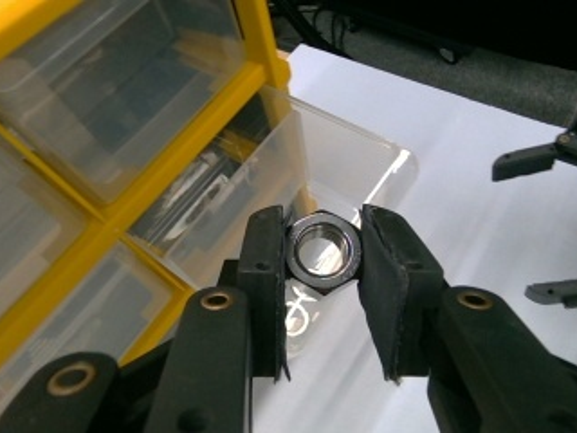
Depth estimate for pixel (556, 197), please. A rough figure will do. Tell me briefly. Around 0.38 meters.
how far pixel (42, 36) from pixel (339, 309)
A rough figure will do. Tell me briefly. It's about 0.30 meters.
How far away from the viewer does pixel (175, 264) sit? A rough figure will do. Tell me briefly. About 0.20 meters.
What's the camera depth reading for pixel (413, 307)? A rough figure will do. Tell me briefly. Roughly 0.07 meters.
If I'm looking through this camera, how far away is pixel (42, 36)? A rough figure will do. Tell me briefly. I'd estimate 0.12 meters.
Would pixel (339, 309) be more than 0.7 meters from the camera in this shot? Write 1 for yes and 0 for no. 0
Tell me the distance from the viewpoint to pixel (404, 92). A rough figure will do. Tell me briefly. 0.48 meters from the camera.
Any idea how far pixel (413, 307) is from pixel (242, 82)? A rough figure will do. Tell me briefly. The distance is about 0.18 meters.
